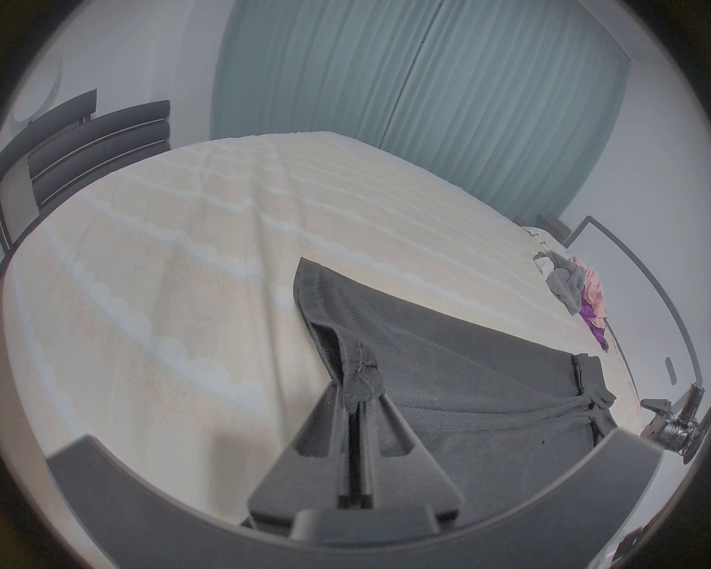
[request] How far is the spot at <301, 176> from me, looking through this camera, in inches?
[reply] About 11.5 in.
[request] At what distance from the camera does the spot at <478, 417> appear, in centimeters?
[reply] 11.3 cm from the camera.
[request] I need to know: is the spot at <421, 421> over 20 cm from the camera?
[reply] no
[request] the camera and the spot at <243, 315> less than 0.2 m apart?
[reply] yes
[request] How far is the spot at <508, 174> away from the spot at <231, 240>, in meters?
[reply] That's roughly 1.820 m.
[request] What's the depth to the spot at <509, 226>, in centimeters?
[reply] 80.8 cm, roughly.
